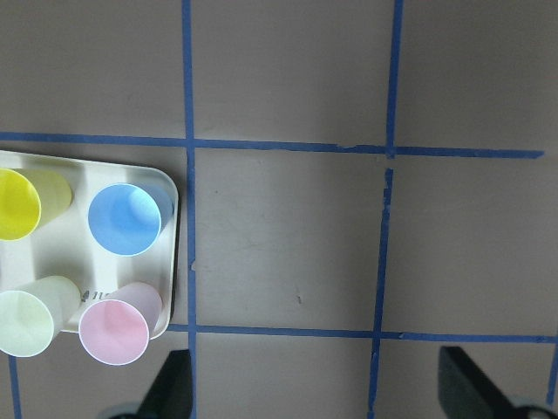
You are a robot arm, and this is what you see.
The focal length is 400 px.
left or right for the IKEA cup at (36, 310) Left for the IKEA cup at (36, 310).
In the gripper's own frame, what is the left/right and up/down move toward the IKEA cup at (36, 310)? The gripper should go 11.2 inches left and 3.3 inches down.
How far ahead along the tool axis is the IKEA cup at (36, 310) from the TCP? 11.1 inches.
